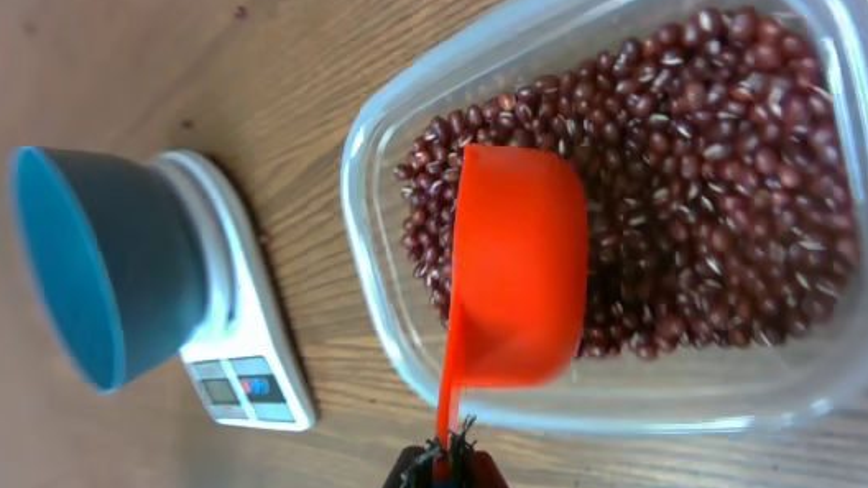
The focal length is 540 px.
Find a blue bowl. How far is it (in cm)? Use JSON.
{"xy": [106, 225], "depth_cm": 29.8}
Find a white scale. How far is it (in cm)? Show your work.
Pixel: (237, 352)
Endpoints: (173, 151), (261, 428)
Span in the image = sqrt((261 - 173)^2 + (428 - 151)^2) = 291 px
Actual span: about 21.7 cm
Distance from the camera = focal length * actual span / span in the image = 540 * 21.7 / 291 = 40.3 cm
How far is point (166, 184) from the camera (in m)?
0.351
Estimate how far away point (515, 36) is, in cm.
14.2
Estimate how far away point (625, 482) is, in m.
0.235
